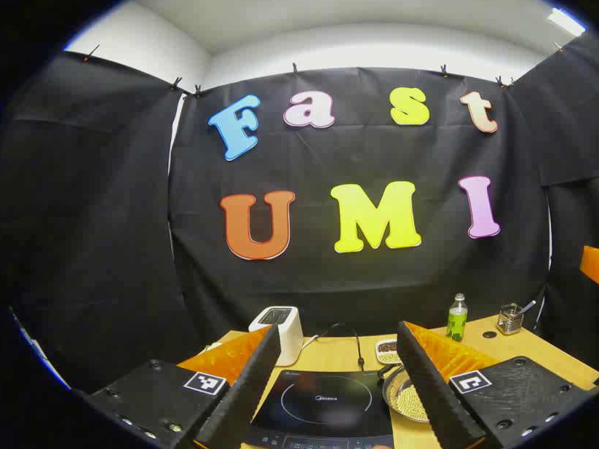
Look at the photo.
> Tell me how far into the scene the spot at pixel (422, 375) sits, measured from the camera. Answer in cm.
approx. 7.6 centimeters
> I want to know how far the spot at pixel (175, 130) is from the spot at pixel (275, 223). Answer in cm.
approx. 80.7 centimeters
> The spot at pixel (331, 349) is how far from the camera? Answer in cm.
approx. 64.8 centimeters
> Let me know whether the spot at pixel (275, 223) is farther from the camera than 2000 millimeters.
no
